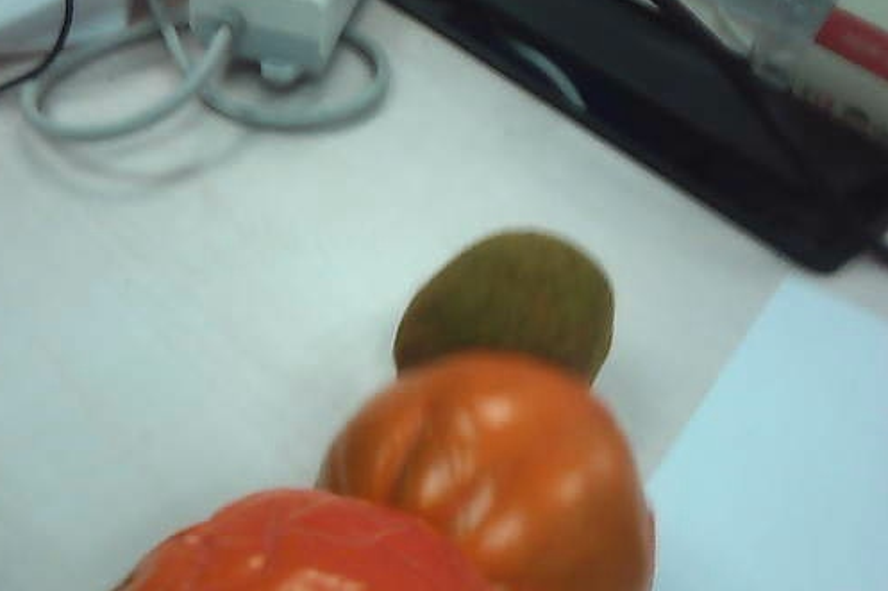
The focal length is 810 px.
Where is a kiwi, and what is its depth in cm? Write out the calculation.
Location: (522, 291)
Edge pixels: (413, 298), (614, 309)
Size in pixels = √((614 - 413)² + (309 - 298)²) = 201 px
True size ≈ 5.9 cm
Depth = focal length × true size / size in pixels = 810 × 5.9 / 201 = 23.8 cm
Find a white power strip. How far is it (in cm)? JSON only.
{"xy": [288, 22], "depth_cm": 33.4}
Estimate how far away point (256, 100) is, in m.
0.355
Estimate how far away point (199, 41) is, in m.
0.352
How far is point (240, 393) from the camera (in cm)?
25.7
